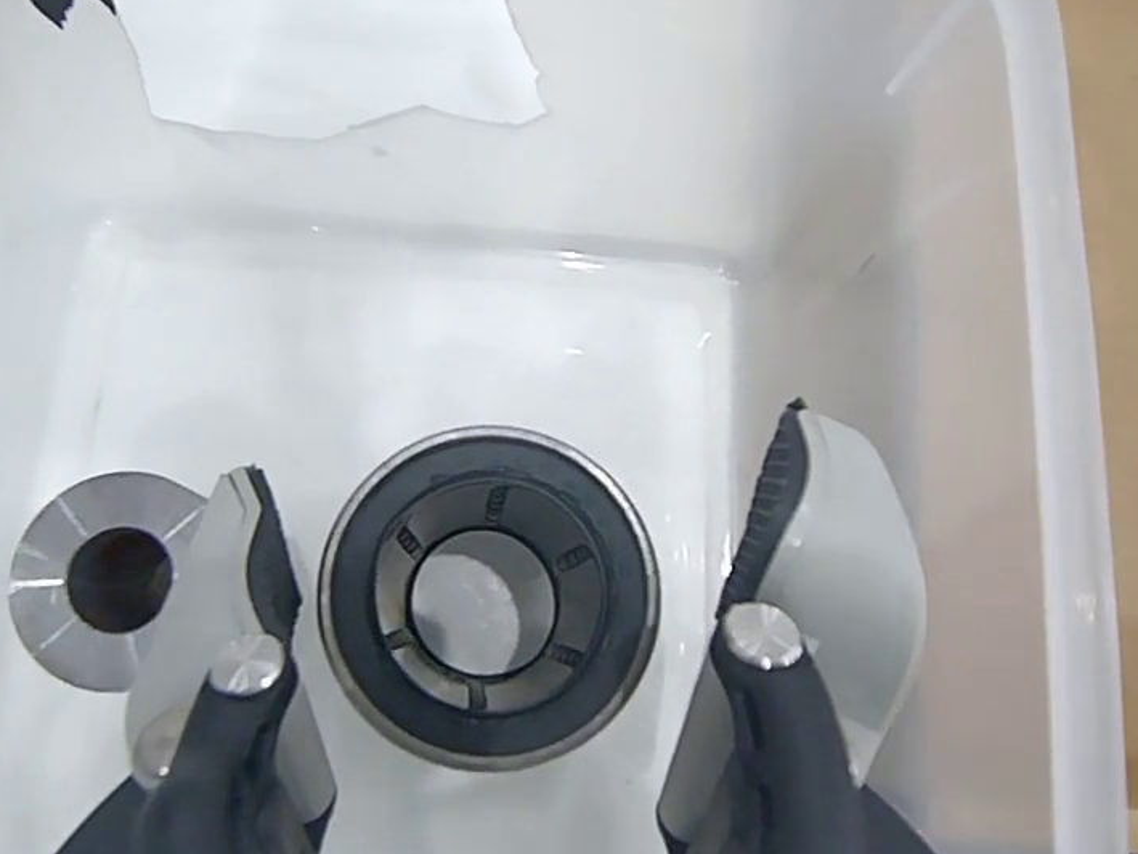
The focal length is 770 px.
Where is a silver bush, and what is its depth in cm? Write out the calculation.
Pixel: (103, 583)
Edge pixels: (49, 673), (133, 471)
Apparent span = √((133 − 49)² + (673 − 471)²) = 219 px
Real span ≈ 3.7 cm
Distance from the camera = focal length × real span ÷ apparent span = 770 × 3.7 ÷ 219 = 13.0 cm
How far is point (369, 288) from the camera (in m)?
0.20
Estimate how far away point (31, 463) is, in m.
0.18
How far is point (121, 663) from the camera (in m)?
0.13
